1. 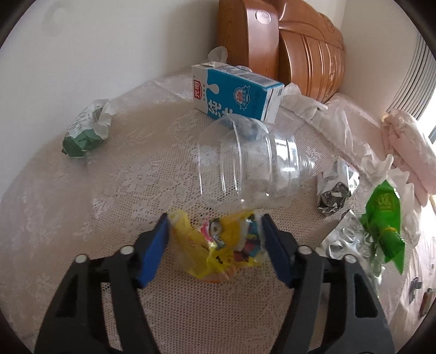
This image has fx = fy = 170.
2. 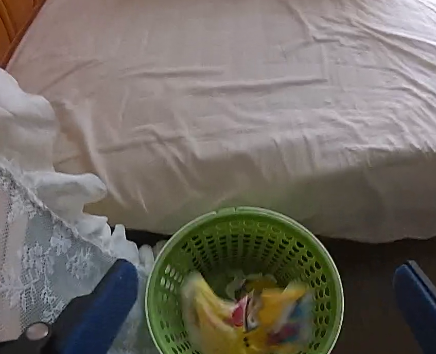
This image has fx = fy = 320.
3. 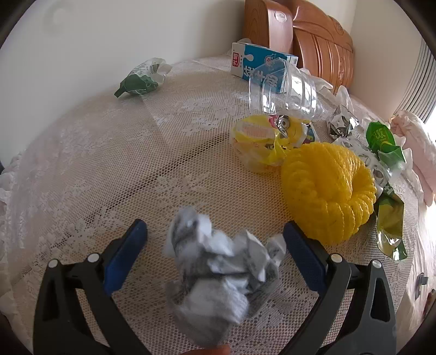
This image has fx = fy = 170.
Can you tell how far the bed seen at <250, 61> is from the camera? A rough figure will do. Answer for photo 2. 63 cm
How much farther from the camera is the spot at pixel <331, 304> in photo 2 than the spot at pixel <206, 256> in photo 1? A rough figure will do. 31 cm
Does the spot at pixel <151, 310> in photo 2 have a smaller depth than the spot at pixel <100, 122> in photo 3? no
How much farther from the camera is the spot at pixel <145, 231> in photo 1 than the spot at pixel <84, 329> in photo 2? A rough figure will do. 5 cm
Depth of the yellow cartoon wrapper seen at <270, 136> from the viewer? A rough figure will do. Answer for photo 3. 13 cm
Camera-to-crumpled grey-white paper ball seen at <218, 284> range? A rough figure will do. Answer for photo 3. 6 cm
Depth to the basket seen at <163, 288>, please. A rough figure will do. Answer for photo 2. 44 cm
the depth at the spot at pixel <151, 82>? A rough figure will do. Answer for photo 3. 22 cm
